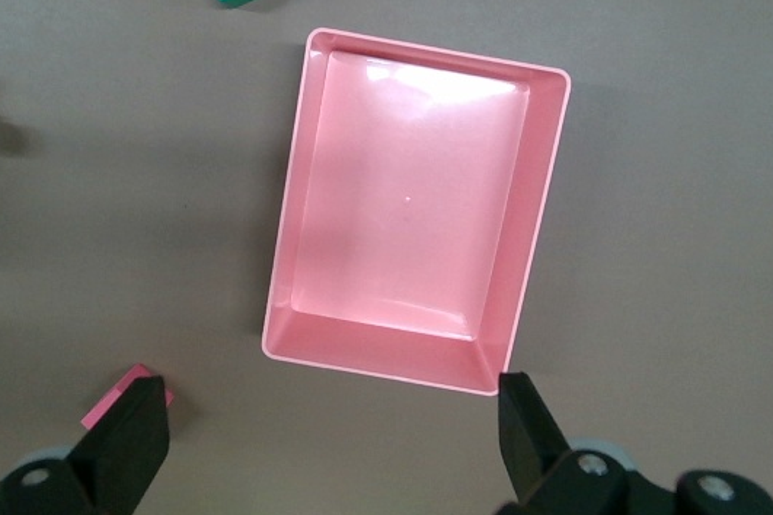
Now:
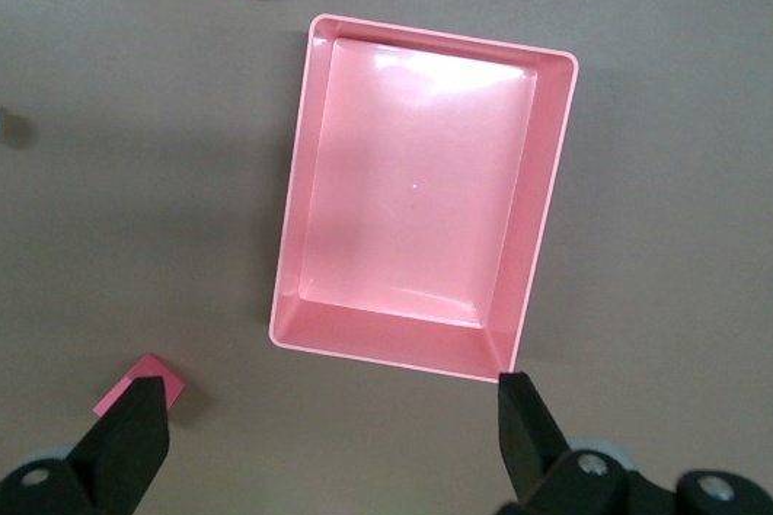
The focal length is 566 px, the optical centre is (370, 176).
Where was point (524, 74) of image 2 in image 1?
[517, 89]
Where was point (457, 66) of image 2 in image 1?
[451, 80]
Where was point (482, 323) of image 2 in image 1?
[473, 336]
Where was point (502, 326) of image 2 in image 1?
[494, 338]
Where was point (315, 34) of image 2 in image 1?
[311, 47]
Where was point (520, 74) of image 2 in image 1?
[512, 89]
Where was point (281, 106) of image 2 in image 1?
[276, 118]
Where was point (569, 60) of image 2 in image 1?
[562, 76]
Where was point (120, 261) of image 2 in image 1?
[110, 270]
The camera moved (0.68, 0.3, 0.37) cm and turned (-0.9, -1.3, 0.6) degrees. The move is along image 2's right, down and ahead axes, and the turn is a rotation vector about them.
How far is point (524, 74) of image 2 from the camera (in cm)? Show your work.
In image 1: (517, 89)
Lens distortion: small
Without the rotation = (517, 89) rotated by (0.9, 1.3, -0.6) degrees = (530, 78)
Shift in x = 530 − 524 = 6 px, too small to triangulate
Depth by eye ≈ 59.2 cm
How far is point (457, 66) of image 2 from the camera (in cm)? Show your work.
In image 1: (451, 80)
Lens distortion: small
Without the rotation = (451, 80) rotated by (0.9, 1.3, -0.6) degrees = (463, 70)
Shift in x = 463 − 457 = 6 px, too small to triangulate
Depth by eye ≈ 59.4 cm
